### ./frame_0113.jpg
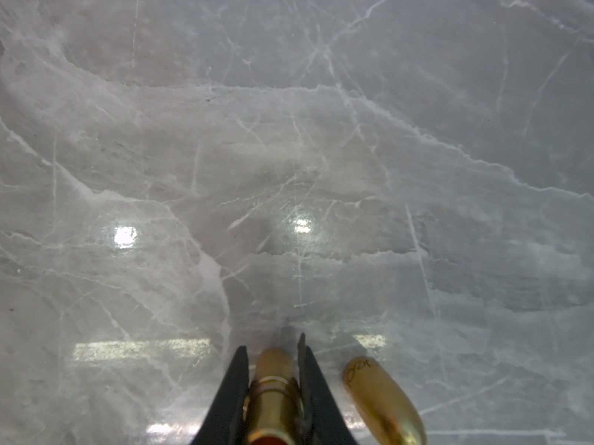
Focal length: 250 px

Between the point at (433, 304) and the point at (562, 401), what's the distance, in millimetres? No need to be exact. 71
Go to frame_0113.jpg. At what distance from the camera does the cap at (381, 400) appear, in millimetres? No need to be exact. 96
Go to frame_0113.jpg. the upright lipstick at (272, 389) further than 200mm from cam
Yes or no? no
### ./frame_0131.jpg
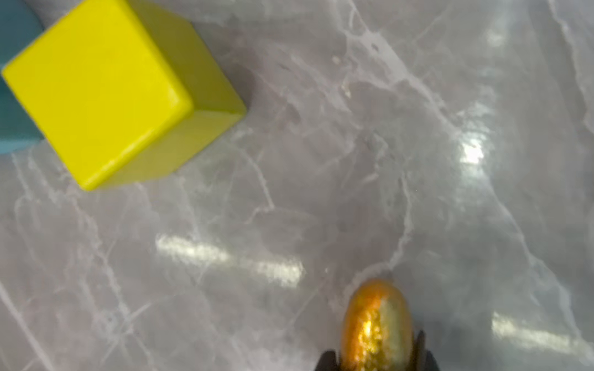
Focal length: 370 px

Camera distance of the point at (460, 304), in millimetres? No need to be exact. 100
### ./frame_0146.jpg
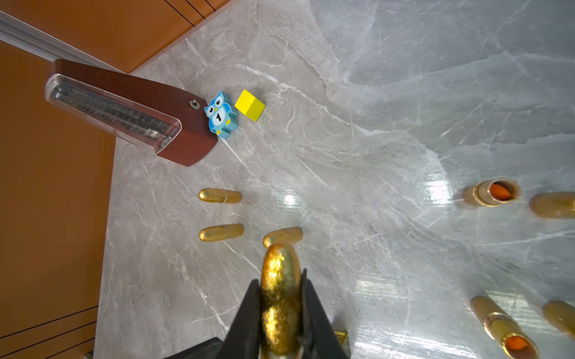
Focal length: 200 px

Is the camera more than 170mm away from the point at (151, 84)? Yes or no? yes
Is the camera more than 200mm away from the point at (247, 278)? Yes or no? yes
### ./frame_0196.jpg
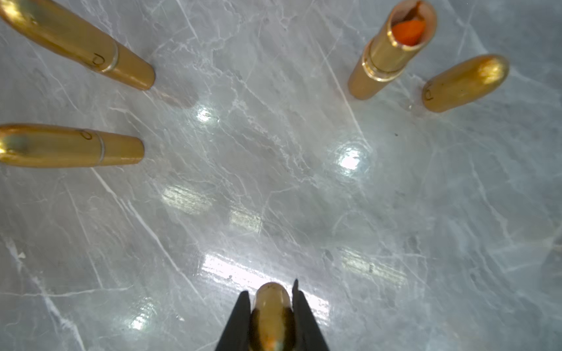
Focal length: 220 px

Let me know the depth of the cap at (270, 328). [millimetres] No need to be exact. 78
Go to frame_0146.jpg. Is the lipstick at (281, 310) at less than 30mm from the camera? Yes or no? no
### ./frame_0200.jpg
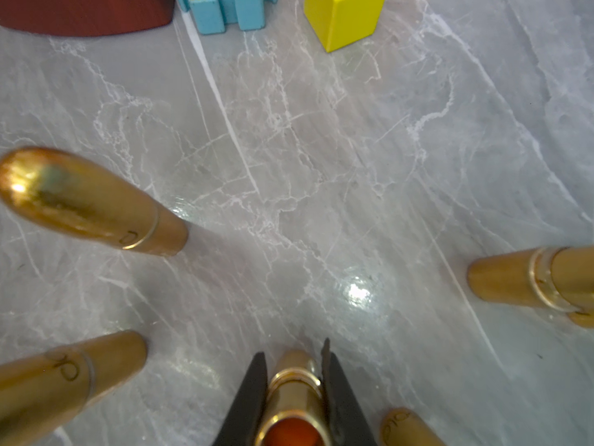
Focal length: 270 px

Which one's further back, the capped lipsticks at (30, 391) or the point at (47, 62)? point at (47, 62)
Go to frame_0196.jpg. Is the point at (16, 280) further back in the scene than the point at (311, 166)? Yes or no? yes
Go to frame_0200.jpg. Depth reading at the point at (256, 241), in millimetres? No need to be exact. 125
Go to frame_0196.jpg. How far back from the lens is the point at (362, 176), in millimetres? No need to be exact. 138
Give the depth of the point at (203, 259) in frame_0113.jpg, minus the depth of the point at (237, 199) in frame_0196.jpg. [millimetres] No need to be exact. -30
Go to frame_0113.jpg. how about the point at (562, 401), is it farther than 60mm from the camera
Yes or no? yes
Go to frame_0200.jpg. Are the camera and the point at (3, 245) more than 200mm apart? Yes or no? no
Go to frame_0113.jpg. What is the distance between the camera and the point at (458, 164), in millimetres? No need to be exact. 133
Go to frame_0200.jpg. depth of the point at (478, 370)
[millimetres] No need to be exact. 117
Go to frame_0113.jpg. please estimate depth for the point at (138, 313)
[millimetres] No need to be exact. 111
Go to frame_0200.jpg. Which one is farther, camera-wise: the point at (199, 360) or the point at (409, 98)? point at (409, 98)
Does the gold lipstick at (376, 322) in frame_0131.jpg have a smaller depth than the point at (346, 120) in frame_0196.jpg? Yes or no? yes
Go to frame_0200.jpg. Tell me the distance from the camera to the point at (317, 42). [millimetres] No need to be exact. 146
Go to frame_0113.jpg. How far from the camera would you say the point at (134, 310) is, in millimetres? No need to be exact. 111
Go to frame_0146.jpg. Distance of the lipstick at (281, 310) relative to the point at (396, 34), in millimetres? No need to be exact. 294
